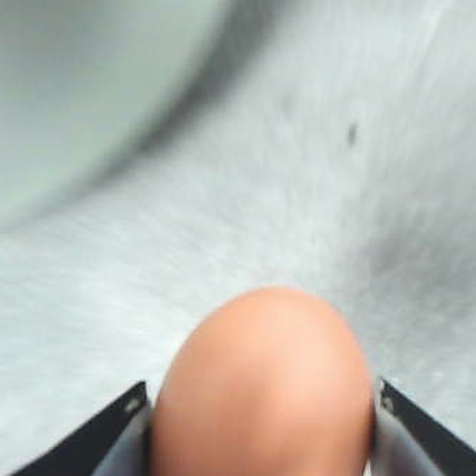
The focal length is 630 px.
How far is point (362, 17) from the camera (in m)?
0.211
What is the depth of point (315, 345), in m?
0.114
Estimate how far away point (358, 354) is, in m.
0.123
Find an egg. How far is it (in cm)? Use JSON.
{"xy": [263, 421], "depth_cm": 10.4}
